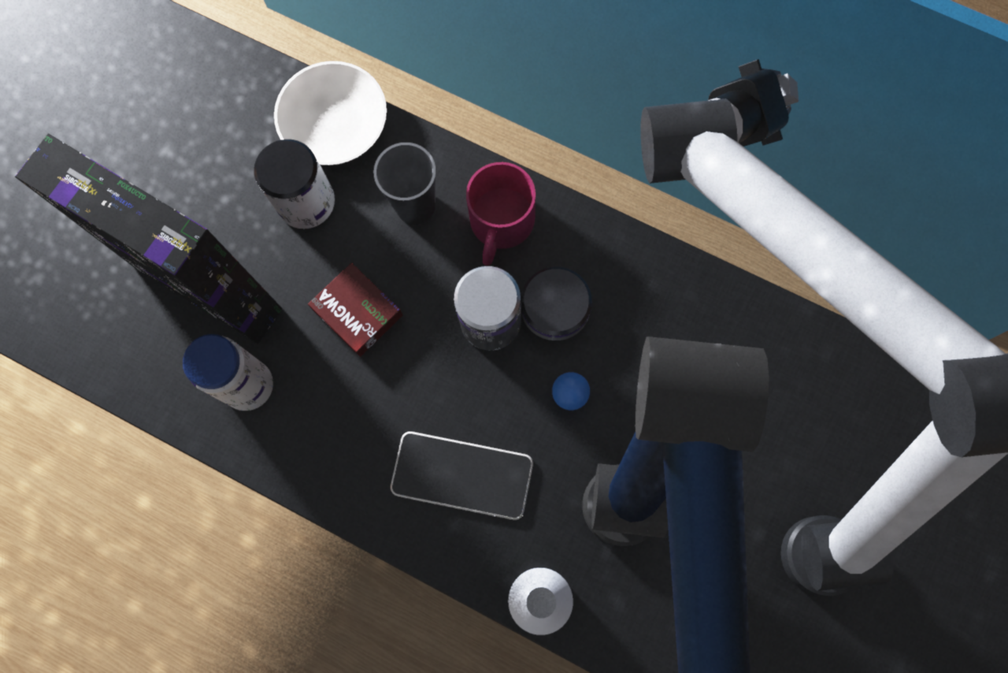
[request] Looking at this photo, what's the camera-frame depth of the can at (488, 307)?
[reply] 1061 mm.
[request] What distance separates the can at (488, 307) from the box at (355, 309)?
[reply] That's roughly 183 mm.
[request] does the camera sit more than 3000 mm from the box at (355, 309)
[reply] No
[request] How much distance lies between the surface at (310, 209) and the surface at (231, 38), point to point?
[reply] Around 299 mm.
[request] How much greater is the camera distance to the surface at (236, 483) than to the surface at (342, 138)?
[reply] Roughly 518 mm farther from the camera.
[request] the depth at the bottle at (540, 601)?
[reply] It's roughly 960 mm from the lens.
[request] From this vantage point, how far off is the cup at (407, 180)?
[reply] Its depth is about 1189 mm.
